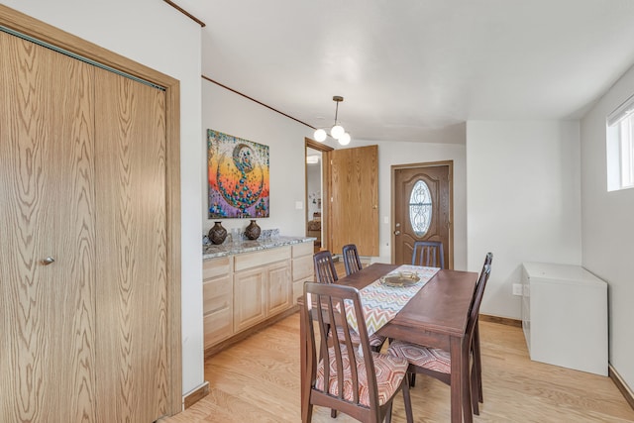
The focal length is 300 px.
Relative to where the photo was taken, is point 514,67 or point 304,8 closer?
point 304,8

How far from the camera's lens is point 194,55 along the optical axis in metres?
2.04

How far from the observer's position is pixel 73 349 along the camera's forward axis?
1.46 metres

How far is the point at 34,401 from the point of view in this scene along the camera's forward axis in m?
1.34

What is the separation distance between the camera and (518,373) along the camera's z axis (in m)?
2.36

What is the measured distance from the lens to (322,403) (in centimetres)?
148

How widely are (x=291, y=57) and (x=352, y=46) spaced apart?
53 cm

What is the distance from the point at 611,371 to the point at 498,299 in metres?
1.13

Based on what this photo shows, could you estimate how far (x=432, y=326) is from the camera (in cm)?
147

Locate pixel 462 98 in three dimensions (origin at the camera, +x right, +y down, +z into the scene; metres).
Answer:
(1.34, -1.04, 2.81)

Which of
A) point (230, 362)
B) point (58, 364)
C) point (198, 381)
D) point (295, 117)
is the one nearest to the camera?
point (58, 364)

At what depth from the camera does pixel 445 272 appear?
262 centimetres

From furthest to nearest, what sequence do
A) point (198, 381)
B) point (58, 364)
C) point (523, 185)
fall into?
point (523, 185) → point (198, 381) → point (58, 364)

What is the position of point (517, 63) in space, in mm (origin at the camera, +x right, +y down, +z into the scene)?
(1368, -1006, 2072)

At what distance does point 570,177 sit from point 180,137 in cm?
362

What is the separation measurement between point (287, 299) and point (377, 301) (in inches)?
75.7

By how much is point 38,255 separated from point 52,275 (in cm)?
11

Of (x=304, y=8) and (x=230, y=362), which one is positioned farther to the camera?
(x=230, y=362)

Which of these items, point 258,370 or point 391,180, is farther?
point 391,180

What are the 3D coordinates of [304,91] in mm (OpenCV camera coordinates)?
(-126, -1219, 3092)

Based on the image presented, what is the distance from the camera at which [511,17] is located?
1599 mm

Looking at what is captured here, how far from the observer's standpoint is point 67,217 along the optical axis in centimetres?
144

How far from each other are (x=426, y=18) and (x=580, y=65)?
1172mm
